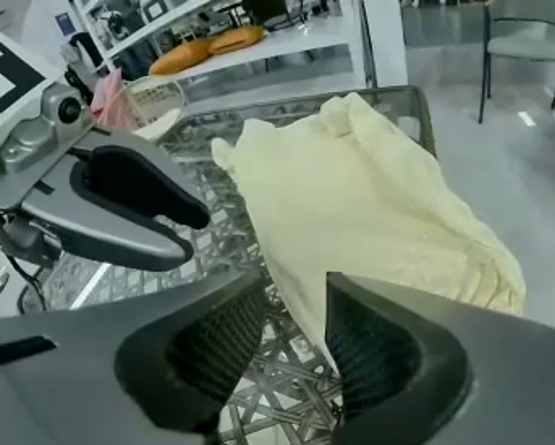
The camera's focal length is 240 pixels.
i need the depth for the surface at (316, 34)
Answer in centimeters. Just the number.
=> 108.4
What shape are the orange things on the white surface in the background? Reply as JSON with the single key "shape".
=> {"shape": "rounded and elongated"}
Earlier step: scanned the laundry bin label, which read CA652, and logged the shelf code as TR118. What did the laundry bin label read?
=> It read CA652.
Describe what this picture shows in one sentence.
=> Robot grippers are positioned over a woven-patterned table with a crumpled piece of fabric on it, in a room with shelving and a chair in the background.
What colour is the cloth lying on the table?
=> The cloth is pale yellow.
